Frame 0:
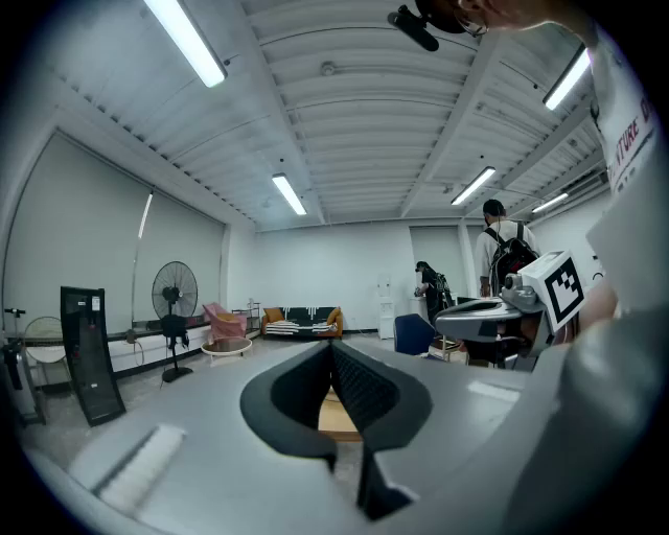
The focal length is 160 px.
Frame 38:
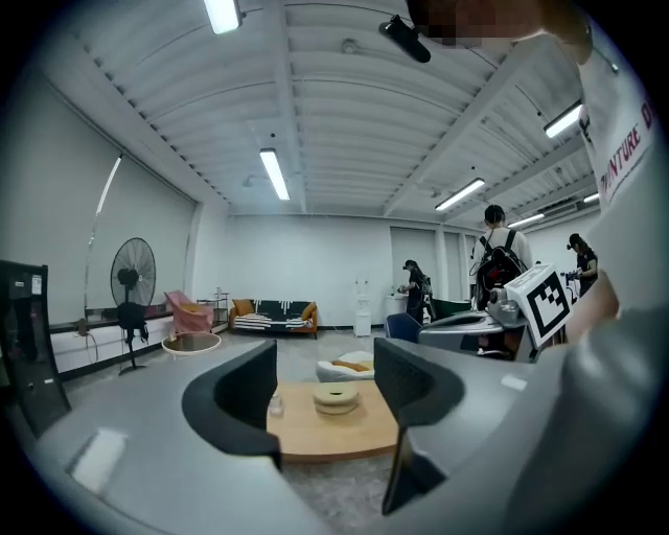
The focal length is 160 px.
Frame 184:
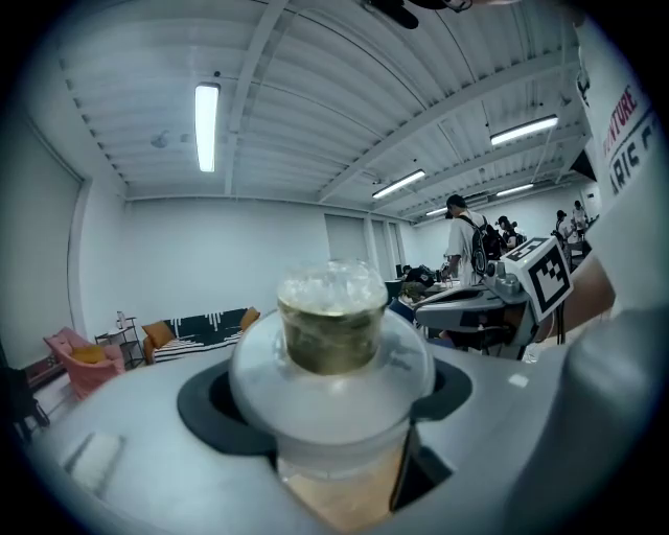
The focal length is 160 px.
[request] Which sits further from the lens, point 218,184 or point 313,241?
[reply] Point 313,241
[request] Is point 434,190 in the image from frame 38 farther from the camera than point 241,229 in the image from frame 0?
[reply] Nope
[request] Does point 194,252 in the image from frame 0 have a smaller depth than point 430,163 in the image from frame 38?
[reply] Nope
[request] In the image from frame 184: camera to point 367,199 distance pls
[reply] 4.20 m
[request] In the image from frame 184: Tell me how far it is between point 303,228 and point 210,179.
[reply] 2.08 m
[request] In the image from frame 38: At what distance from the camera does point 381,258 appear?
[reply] 3.82 m
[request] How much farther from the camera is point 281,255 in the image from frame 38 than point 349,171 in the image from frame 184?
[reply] 1.03 m
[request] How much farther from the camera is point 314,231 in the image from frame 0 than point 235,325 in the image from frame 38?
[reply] 1.41 m
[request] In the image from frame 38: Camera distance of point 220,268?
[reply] 3.25 m
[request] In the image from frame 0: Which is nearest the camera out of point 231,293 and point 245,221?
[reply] Point 231,293
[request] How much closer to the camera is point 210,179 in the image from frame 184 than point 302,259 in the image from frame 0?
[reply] 1.87 m
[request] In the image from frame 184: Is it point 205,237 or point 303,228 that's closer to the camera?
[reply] Point 205,237
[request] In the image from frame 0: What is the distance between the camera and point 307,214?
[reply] 3.82 m
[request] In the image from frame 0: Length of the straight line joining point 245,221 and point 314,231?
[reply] 1.80 m
